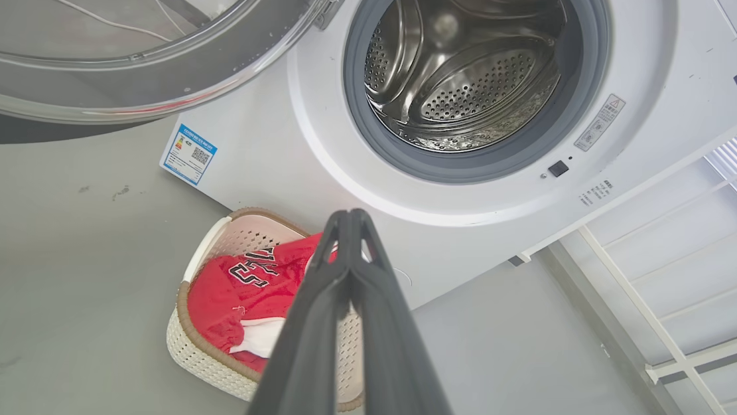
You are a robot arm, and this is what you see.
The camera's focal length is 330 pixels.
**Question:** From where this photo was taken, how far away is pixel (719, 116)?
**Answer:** around 40.5 centimetres

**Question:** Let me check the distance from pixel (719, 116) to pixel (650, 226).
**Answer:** around 166.0 centimetres

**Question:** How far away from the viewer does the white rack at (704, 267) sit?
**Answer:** around 152.9 centimetres

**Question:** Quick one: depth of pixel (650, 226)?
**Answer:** around 169.2 centimetres

